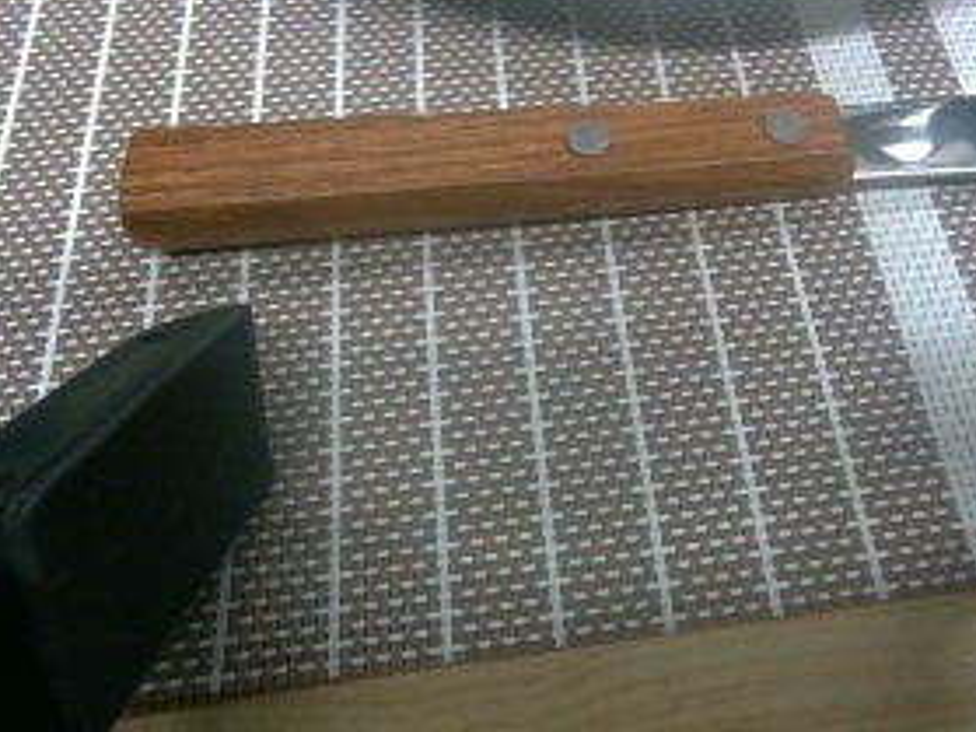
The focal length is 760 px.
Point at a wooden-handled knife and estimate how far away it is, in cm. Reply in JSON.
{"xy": [369, 176], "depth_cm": 10.0}
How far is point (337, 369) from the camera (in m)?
0.101
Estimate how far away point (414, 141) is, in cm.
10.1
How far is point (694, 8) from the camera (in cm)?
12.7
